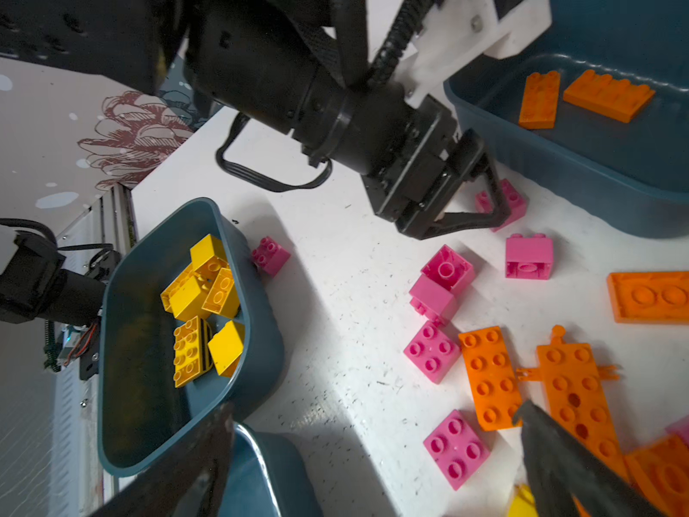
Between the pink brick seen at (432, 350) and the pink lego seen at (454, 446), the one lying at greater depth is the pink brick.
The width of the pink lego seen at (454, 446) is 3cm.
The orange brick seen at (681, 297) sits 19cm from the camera.
